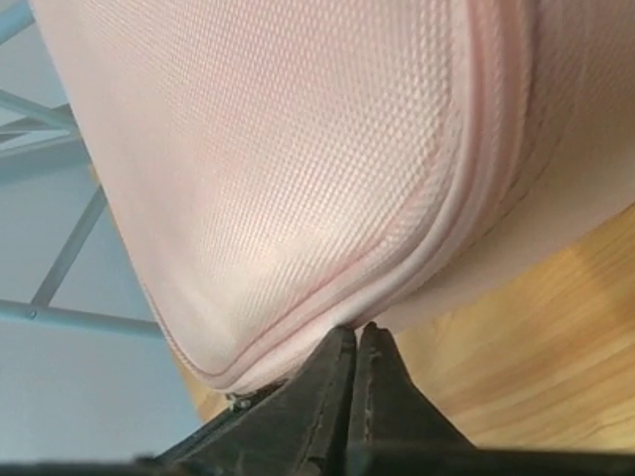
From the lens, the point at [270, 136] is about 13 centimetres away.
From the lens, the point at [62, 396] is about 90 centimetres away.
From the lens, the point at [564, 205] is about 12 centimetres away.
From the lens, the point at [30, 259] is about 50 centimetres away.
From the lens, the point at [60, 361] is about 92 centimetres away.
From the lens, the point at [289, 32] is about 11 centimetres away.
